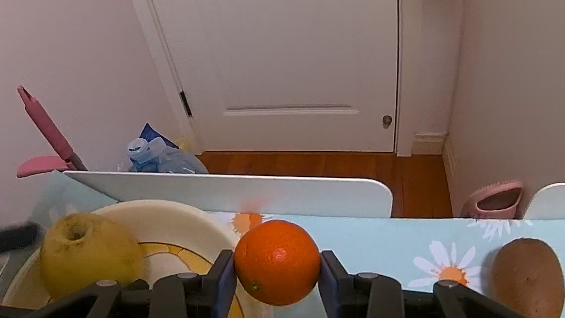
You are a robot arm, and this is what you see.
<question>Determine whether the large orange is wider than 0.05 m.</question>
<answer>No</answer>
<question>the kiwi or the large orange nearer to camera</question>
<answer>The large orange</answer>
